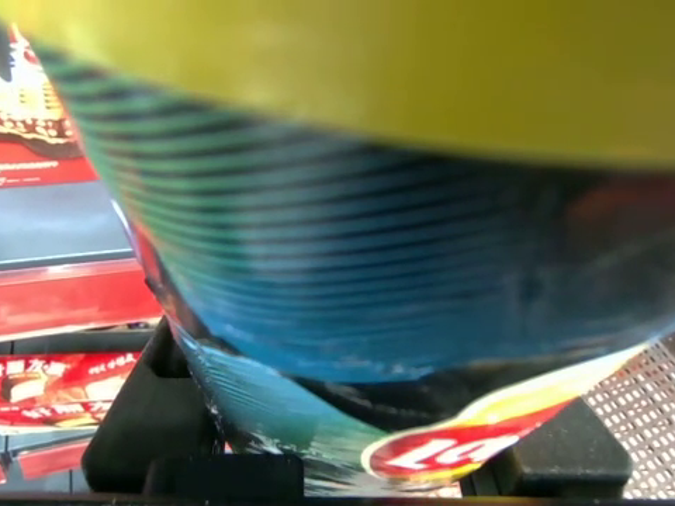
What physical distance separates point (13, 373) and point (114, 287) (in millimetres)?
322

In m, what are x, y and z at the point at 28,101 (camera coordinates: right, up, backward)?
(-0.163, 0.080, -0.230)

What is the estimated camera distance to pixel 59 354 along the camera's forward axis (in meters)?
0.497

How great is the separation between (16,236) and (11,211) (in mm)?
19

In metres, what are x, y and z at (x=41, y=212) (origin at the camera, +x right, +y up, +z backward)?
(-0.181, 0.025, -0.267)

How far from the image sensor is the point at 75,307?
26.3 cm

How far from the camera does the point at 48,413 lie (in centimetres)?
49.3

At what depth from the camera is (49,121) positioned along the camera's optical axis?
0.244 m

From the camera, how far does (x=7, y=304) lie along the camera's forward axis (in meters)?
0.246

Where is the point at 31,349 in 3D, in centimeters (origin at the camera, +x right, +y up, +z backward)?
(-36.7, -11.6, -52.4)

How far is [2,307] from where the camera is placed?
245 millimetres

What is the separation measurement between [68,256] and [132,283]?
39mm

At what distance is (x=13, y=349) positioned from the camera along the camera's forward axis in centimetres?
52.2

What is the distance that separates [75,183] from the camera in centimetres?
28.4

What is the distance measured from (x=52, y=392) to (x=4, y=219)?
301 millimetres

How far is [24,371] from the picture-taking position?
1.572ft
